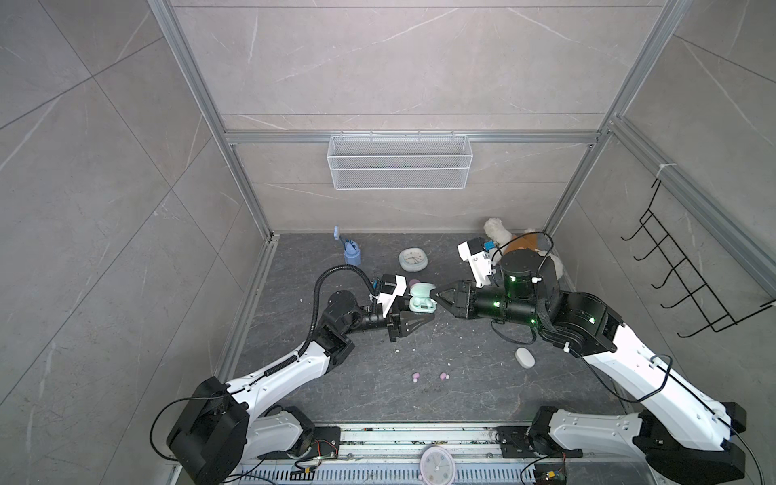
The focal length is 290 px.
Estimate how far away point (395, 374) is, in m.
0.866
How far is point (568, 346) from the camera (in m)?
0.406
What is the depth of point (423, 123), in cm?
92.2
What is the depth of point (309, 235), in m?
1.221
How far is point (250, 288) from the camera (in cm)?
111.8
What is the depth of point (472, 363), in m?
0.886
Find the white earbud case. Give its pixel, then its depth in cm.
(527, 360), 85.2 cm
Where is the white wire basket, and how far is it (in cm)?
(355, 168), 95.5 cm
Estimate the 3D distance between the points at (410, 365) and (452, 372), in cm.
12.5
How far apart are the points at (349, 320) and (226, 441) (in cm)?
26.5
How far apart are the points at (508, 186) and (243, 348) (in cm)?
105.7
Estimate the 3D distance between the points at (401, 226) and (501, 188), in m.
0.421
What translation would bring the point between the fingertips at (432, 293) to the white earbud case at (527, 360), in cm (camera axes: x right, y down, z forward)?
30.9, 22.6, 26.0
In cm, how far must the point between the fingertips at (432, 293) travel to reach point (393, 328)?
10.8
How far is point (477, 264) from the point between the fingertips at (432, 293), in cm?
11.1
